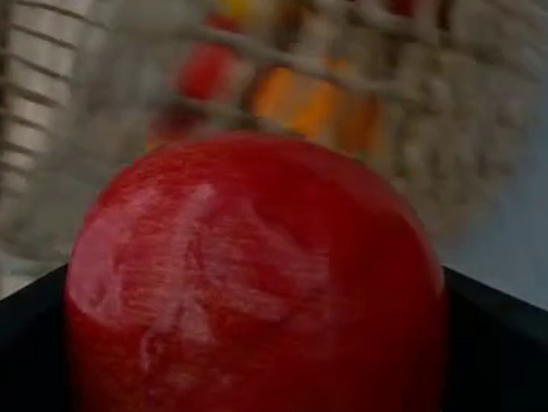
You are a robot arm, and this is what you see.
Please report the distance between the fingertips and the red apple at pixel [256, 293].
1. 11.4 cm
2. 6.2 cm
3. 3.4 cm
3
